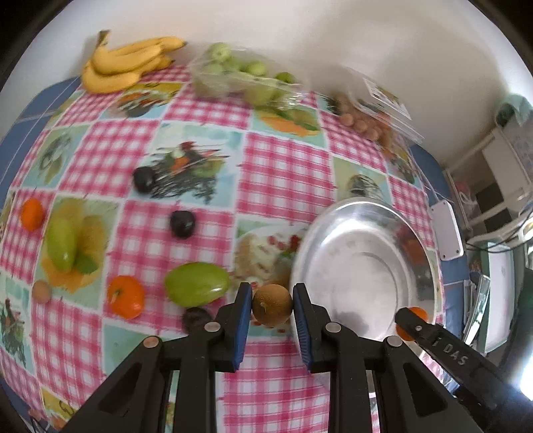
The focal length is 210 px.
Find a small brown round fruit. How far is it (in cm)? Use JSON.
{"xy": [272, 305], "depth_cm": 11.3}
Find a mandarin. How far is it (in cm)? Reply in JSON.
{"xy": [418, 313], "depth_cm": 15.4}
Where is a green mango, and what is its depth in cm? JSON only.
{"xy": [197, 283], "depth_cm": 14.8}
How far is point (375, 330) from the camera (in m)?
0.208
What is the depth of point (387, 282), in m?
0.237
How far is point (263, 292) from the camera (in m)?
0.117
